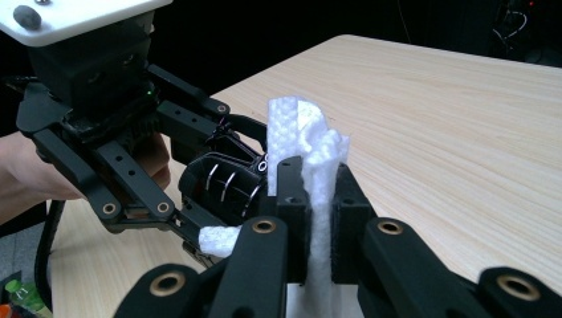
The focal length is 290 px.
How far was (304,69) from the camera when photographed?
0.519 m

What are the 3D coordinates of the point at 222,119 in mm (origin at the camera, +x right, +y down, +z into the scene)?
(-35, -23, 172)

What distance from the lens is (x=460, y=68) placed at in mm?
417

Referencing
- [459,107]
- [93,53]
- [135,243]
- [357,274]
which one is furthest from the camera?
[459,107]

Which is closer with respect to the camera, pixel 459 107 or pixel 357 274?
pixel 357 274

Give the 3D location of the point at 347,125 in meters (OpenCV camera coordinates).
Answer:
(0.084, -0.042, 0.361)

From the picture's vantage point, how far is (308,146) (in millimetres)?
103

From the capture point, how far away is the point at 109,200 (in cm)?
12.8

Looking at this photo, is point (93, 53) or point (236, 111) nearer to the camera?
point (93, 53)

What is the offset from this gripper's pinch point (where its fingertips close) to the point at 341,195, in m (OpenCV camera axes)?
(0.008, 0.003, -0.034)

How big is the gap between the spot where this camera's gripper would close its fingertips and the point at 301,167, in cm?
2.0

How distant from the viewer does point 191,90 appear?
171 millimetres

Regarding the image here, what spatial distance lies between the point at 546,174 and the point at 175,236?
0.337m

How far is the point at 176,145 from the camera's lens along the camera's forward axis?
18.3 centimetres

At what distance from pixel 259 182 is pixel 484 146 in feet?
0.867

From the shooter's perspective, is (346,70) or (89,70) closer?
(89,70)

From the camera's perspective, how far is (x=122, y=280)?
0.816ft

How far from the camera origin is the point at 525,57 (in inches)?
58.14

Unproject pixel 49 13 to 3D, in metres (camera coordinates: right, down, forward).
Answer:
(-0.080, -0.050, 0.099)

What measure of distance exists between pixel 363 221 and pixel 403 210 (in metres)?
0.196

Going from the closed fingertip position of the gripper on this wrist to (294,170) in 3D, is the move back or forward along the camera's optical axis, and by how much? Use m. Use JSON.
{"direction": "back", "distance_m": 0.021}

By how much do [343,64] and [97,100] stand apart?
43.8 cm

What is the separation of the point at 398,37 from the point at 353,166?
1236 millimetres

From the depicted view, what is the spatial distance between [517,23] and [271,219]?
1.916m

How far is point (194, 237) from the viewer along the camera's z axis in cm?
13.6

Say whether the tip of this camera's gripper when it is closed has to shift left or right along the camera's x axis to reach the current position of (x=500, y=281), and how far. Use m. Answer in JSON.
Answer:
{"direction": "right", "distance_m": 0.032}

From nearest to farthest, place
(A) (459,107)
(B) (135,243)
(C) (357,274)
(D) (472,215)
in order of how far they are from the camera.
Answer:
1. (C) (357,274)
2. (D) (472,215)
3. (B) (135,243)
4. (A) (459,107)
